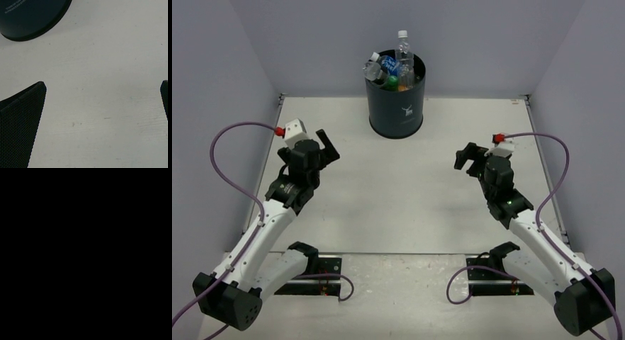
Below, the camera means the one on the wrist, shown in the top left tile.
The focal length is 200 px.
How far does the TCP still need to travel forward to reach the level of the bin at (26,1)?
Approximately 24.5 centimetres.
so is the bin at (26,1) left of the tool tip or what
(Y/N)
Y
